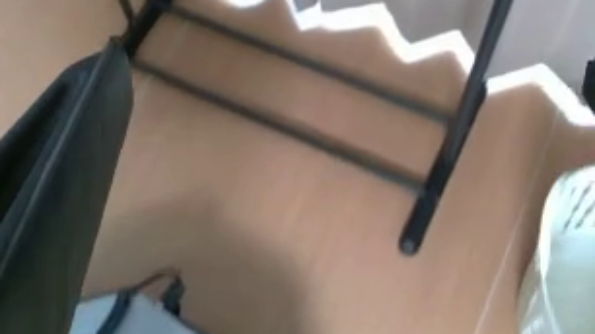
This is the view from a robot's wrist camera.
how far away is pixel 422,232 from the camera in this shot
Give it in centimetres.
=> 125.0 centimetres
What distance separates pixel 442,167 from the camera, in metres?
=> 1.283 metres
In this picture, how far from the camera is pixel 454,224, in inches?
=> 50.5 inches
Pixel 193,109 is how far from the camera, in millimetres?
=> 1416 millimetres
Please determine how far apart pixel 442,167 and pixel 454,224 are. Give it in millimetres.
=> 115 millimetres
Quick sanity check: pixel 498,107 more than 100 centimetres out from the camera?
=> yes
